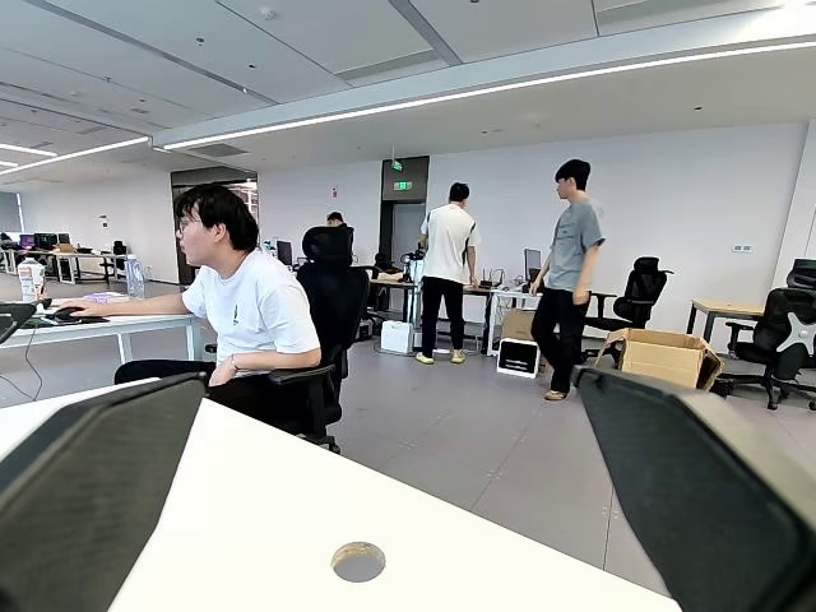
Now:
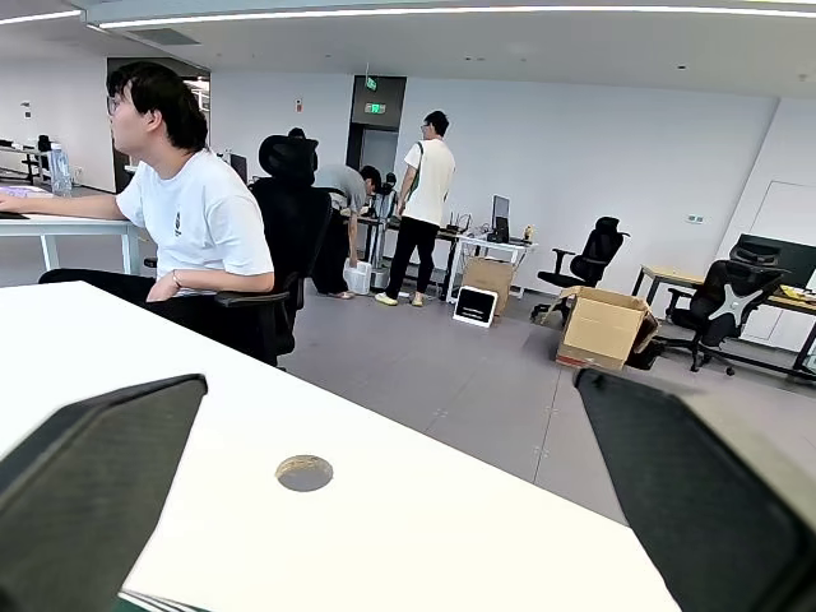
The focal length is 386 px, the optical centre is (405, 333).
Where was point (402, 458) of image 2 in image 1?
[452, 540]
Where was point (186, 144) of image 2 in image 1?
[243, 246]
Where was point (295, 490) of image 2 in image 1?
[349, 580]
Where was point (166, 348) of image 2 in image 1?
[228, 437]
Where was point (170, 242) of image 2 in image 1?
[228, 331]
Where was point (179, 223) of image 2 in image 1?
[236, 314]
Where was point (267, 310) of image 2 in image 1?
[315, 383]
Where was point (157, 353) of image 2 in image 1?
[221, 443]
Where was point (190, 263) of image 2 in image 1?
[246, 347]
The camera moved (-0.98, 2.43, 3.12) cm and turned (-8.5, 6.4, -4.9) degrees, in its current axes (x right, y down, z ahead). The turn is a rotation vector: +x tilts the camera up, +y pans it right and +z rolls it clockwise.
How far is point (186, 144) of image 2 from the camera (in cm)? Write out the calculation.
In image 1: (243, 246)
Lens distortion: small
Without the rotation = (243, 246) rotated by (8.5, -6.4, 4.9) degrees = (191, 159)
Disparity in y = 159 - 144 = 15 px
Pixels from centre = 159 - 333 = -174 px
Depth = (focal length * move down - pixels from centre * move ahead) / disparity = (386 * 2.43 - (-174) * 3.12) / 15 = (937.98 - (-542.88)) / 15 = 1480.86 / 15 = 98.7 cm
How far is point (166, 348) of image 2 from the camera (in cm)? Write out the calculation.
In image 1: (228, 437)
Lens distortion: small
Without the rotation = (228, 437) rotated by (8.5, -6.4, 4.9) degrees = (172, 364)
Disparity in y = 364 - 348 = 16 px
Pixels from centre = 364 - 333 = 31 px
Depth = (focal length * move down - pixels from centre * move ahead) / disparity = (386 * 2.43 - 31 * 3.12) / 16 = (937.98 - 96.72) / 16 = 841.26 / 16 = 52.6 cm
